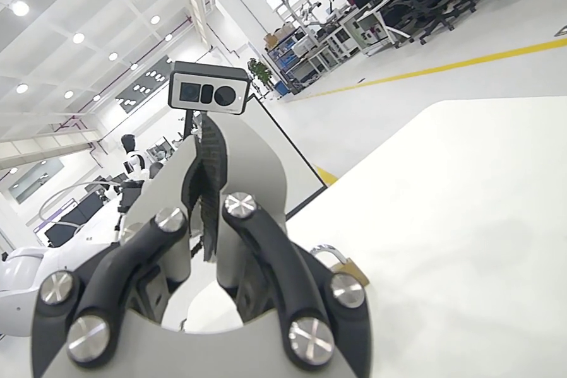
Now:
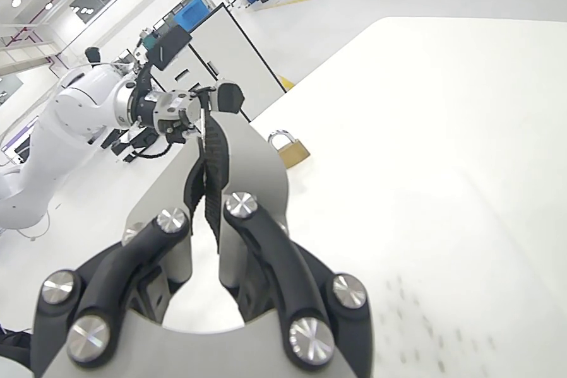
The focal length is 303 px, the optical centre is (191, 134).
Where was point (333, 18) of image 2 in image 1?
[370, 108]
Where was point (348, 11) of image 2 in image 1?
[385, 101]
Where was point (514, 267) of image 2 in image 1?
out of view
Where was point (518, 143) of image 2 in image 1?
out of view
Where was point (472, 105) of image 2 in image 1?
out of view
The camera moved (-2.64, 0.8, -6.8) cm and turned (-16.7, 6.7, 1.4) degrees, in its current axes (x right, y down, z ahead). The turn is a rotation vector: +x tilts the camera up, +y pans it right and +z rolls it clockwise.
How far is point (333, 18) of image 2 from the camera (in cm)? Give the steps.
Same point in image 1: (370, 108)
Lens distortion: small
With the camera's turn undone = (370, 108) rotated by (16.7, -6.7, -1.4) degrees = (334, 14)
Disparity in y = 14 - 18 = -4 px, too small to triangulate
Estimated depth ≈ 326.8 cm
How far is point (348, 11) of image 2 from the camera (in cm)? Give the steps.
Same point in image 1: (385, 101)
Lens distortion: small
With the camera's turn undone = (385, 101) rotated by (16.7, -6.7, -1.4) degrees = (349, 7)
Disparity in y = 7 - 11 = -4 px, too small to triangulate
Estimated depth ≈ 310.4 cm
